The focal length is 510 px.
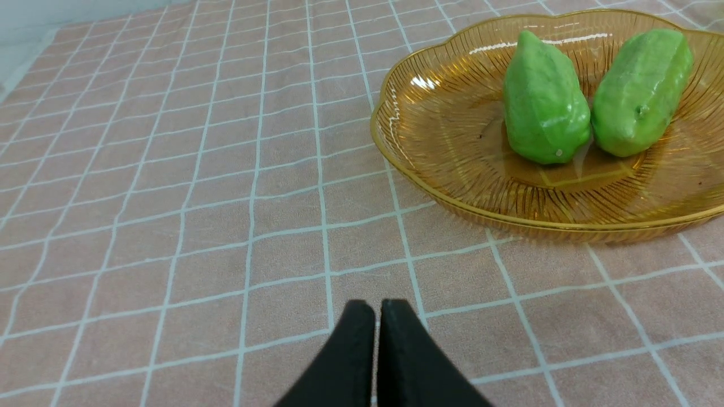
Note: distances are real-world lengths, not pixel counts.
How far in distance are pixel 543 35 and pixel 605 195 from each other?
0.511 feet

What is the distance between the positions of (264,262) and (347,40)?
29.5cm

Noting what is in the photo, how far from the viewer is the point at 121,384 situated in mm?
255

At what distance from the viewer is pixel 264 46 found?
20.96 inches

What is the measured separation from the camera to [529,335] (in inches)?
9.04

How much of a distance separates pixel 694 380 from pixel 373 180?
0.205 m

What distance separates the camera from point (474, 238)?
0.283m

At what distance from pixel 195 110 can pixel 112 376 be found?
0.856 ft

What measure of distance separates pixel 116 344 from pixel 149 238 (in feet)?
0.268

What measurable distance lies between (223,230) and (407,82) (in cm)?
16.5

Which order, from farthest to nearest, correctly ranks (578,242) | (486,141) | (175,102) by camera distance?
(175,102)
(486,141)
(578,242)

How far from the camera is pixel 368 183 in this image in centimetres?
33.9

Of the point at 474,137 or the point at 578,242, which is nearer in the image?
the point at 578,242

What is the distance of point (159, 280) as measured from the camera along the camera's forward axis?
11.98 inches

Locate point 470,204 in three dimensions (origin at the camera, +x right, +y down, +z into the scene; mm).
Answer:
(63, -3, 301)

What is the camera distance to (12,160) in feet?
1.423

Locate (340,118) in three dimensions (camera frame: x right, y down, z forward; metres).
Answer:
(-0.019, -0.073, 0.406)

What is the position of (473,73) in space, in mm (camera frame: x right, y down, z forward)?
(83, -104, 390)

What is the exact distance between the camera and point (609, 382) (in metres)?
0.208

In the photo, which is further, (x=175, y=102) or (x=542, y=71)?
(x=175, y=102)

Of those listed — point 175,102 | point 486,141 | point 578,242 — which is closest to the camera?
point 578,242

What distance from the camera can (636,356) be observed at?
0.706 ft

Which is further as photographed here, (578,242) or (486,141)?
(486,141)
